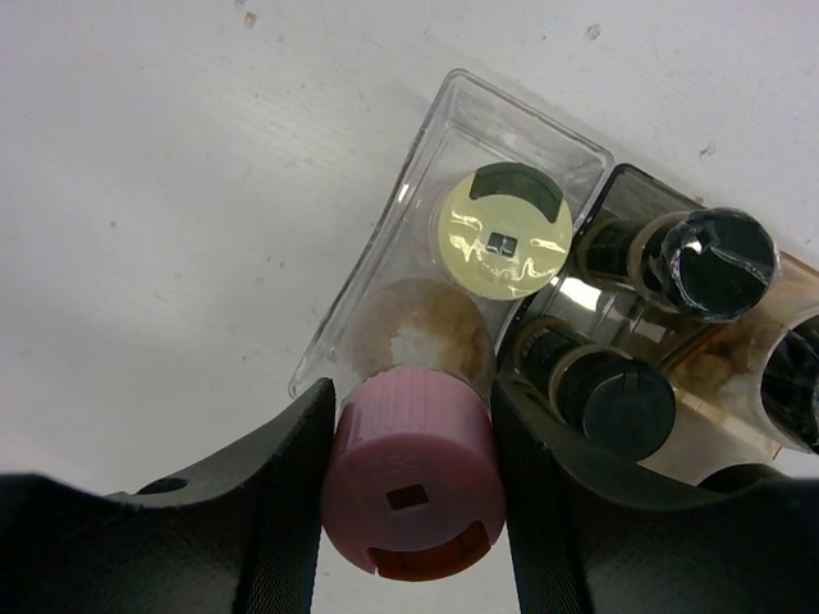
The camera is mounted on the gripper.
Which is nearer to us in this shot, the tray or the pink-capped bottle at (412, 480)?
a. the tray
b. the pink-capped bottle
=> b.
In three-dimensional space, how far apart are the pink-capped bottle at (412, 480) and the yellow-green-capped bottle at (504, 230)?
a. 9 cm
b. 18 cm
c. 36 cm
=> a.
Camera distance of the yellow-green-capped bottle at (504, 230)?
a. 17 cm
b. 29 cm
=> a.
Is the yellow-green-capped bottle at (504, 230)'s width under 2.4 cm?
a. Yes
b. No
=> b.
